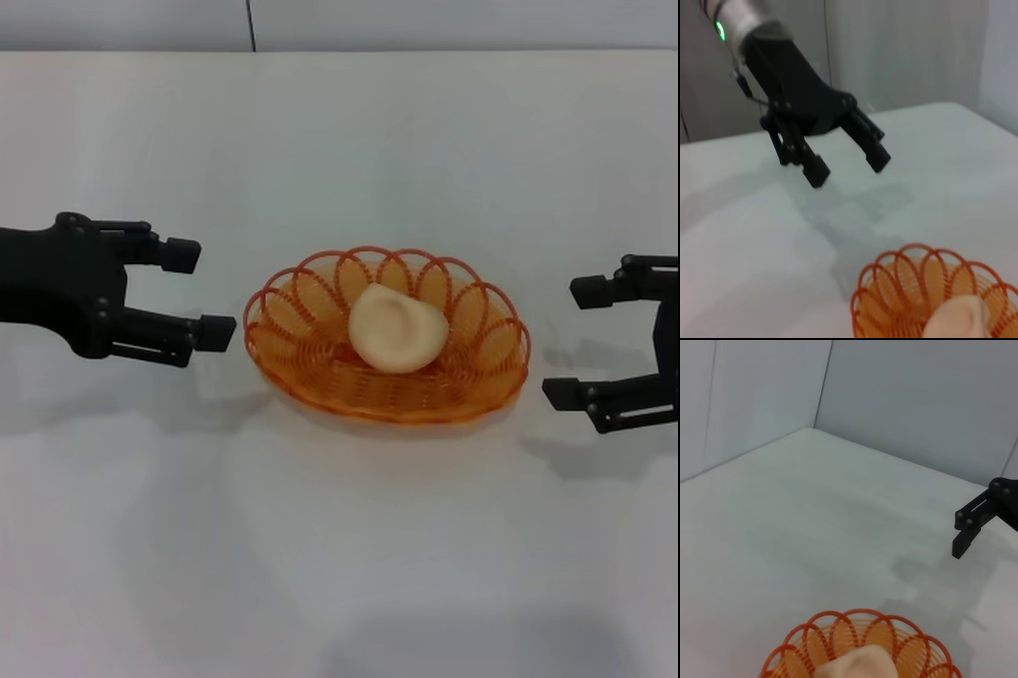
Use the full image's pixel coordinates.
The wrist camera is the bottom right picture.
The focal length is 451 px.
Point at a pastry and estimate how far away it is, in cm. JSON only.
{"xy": [856, 674], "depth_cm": 30.8}
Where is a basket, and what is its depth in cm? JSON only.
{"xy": [909, 658], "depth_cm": 36.7}
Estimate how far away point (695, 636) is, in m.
0.378
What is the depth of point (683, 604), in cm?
40.7
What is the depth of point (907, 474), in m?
0.820
